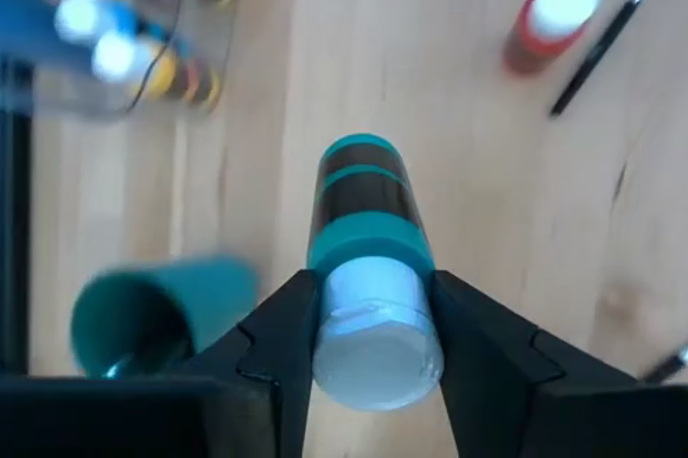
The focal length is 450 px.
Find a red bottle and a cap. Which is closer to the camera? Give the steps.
Red bottle: at (561, 4), depth ≈ 20.9 cm
Cap: at (378, 351), depth ≈ 8.7 cm
Depths: 8.7 < 20.9
Answer: cap
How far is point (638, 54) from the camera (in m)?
0.290
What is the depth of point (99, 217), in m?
0.395
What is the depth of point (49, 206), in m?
0.406
